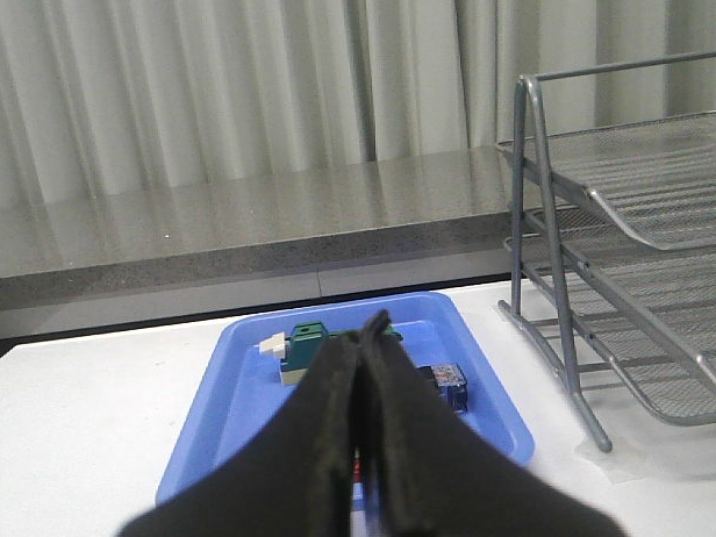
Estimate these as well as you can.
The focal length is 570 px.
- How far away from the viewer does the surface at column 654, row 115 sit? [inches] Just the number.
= 45.9
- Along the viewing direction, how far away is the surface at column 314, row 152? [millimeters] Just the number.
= 1196
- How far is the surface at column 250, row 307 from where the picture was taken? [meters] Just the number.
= 0.764
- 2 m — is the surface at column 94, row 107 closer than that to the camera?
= Yep.
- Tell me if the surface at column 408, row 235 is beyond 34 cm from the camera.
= Yep.
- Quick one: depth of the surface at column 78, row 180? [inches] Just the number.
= 49.8
